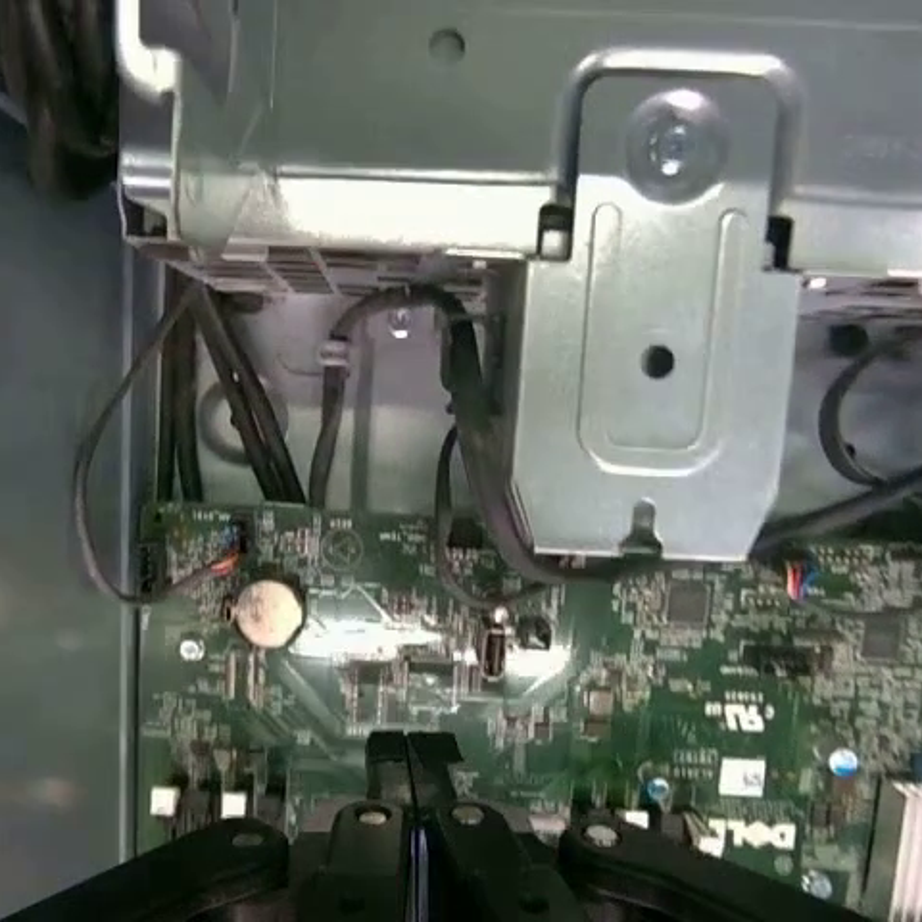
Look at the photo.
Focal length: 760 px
If the image were flipped top to bottom before planning, on which side, right or left, would the metal bracket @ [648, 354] appear?
Right.
If this photo were flipped left-to-right, on which side would the motherboard @ [725, 696] appear, right or left?
Left.
